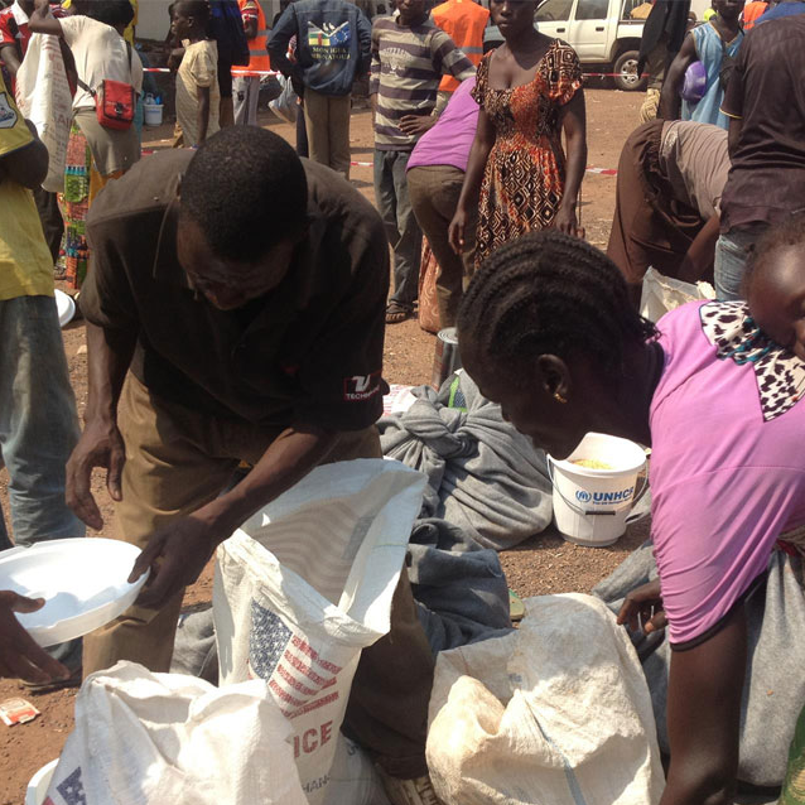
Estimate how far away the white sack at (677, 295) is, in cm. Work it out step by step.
Edge pixels: (641, 295), (715, 295)
True size ≈ 31.4 cm
Size in the image = 715 − 641 = 74 px
Focal length ≈ 1080 px
Depth = focal length × true size ÷ size in the image = 1080 × 31.4 ÷ 74 = 458.3 cm
